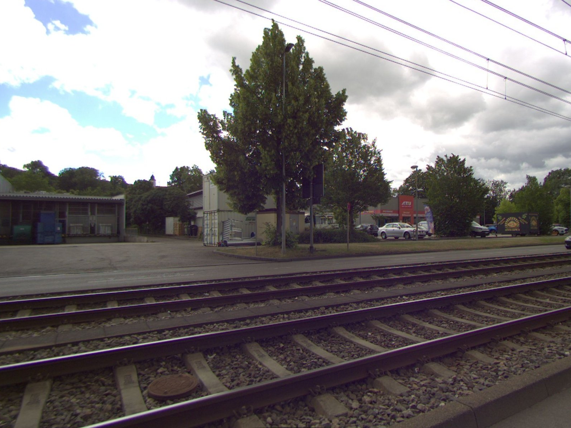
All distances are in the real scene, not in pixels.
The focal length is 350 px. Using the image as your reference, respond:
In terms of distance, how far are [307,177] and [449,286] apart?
12.1 meters

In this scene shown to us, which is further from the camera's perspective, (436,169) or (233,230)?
(436,169)

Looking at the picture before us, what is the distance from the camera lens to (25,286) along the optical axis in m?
9.10

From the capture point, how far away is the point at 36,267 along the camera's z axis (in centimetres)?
1358

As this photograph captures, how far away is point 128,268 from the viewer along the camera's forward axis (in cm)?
1342

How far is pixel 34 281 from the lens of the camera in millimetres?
10179

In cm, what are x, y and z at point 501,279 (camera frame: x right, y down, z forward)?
(521, 153, 833)

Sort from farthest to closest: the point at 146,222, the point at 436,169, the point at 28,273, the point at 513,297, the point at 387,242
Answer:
the point at 146,222
the point at 436,169
the point at 387,242
the point at 28,273
the point at 513,297

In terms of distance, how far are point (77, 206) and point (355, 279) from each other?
5636 centimetres

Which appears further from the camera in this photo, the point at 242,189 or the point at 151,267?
the point at 242,189

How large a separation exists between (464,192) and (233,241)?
72.1ft

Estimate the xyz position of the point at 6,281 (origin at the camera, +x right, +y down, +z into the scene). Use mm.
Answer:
(-7934, 1857, 10223)

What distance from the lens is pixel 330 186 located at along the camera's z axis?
3108 cm

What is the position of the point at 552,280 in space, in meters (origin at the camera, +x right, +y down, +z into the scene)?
(6.21, 1.47, 7.98)

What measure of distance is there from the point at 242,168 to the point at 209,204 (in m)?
10.2

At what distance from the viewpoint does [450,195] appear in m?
34.3

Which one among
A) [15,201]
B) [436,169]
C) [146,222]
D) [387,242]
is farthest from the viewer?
[146,222]

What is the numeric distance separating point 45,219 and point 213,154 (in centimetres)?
3943

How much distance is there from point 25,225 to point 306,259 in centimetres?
4173

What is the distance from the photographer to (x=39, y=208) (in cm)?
4734

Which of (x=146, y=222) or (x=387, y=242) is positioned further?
(x=146, y=222)

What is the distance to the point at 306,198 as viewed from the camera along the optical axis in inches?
775

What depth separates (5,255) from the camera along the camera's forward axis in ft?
58.0
